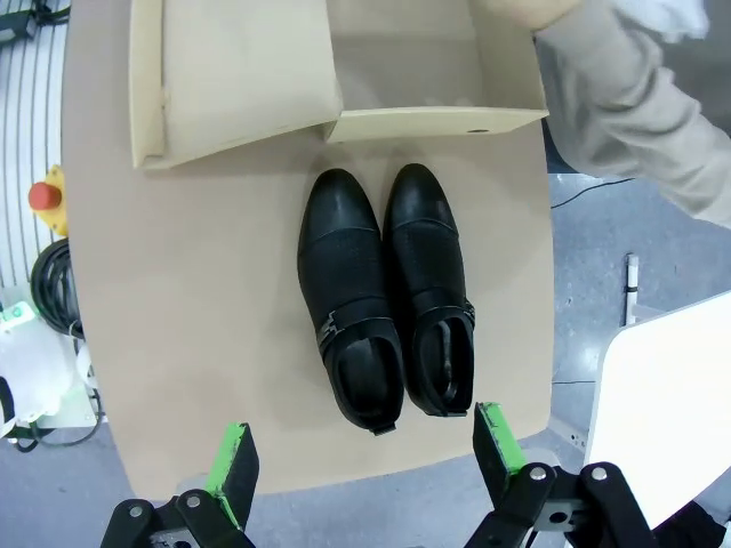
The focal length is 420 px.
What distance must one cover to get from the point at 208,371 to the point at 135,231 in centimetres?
18.1

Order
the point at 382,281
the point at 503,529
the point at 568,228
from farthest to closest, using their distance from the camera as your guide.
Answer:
1. the point at 568,228
2. the point at 382,281
3. the point at 503,529

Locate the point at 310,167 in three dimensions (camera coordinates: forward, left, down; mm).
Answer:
(420, 46, -125)

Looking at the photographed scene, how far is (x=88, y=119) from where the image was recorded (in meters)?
0.391

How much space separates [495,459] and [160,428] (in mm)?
471

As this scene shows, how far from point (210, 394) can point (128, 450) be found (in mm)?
153

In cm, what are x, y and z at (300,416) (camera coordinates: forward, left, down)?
(46.9, 6.3, 15.0)

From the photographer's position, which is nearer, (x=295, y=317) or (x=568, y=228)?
(x=295, y=317)

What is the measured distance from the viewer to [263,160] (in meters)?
0.418

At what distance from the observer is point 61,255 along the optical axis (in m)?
0.444

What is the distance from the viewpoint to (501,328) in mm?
456

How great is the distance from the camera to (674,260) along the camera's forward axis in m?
1.334

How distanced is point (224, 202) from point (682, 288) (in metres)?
1.758

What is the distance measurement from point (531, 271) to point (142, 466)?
0.545 metres

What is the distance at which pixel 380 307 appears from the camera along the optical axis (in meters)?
0.354

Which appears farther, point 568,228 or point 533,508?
point 568,228

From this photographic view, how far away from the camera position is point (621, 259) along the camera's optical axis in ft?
4.366

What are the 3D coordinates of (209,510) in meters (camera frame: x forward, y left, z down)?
(0.080, 0.032, 0.050)

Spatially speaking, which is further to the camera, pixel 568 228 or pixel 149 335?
pixel 568 228

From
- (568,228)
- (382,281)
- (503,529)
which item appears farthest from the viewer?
(568,228)

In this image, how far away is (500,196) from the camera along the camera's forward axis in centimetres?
43.0

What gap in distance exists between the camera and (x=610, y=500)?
0.075m

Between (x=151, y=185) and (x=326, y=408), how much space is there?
320mm
